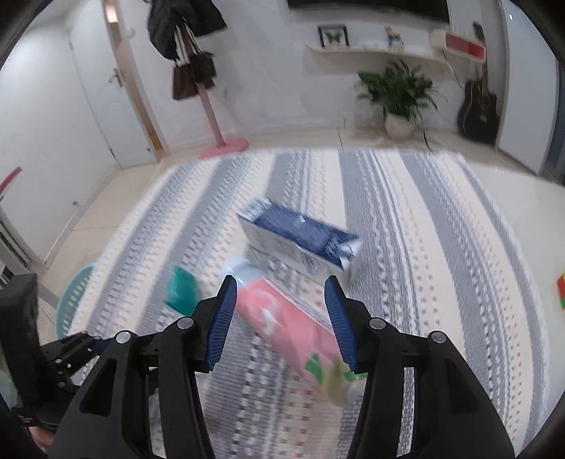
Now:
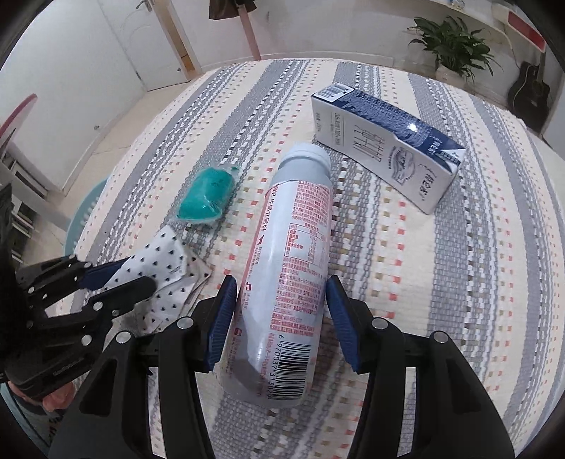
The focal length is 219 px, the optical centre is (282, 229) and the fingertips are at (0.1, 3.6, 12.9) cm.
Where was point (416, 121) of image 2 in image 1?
[319, 226]
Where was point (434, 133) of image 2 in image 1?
[334, 234]
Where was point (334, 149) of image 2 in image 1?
[263, 251]
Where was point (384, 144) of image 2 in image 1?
[294, 250]
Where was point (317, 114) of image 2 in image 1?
[245, 230]
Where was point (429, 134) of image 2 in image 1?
[329, 237]
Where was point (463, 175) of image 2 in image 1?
[382, 248]
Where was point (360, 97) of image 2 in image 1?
[276, 212]
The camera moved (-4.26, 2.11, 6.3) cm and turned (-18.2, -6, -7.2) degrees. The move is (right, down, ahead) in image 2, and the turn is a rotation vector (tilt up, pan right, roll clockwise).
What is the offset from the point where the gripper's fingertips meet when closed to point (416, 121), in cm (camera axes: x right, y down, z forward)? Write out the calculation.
Same point in image 1: (319, 226)
Lens distortion: too large to triangulate
Estimated depth ≈ 13.1 cm
Right of the camera ≈ 10.4 cm
Down from the camera ≈ -8.4 cm
Offset = (right, down, depth) - fingertips = (10.4, -8.4, 13.1) - (0.1, 3.6, 12.9) = (10.3, -12.0, 0.2) cm
Between the fingers? no
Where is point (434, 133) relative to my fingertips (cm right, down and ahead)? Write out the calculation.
Same point in image 1: (334, 234)
Lens distortion: too large to triangulate
Estimated depth ≈ 12.3 cm
Right of the camera ≈ 11.5 cm
Down from the camera ≈ -7.2 cm
Offset = (right, down, depth) - fingertips = (11.5, -7.2, 12.3) - (0.1, 3.6, 12.9) = (11.4, -10.8, -0.6) cm
Between the fingers? no
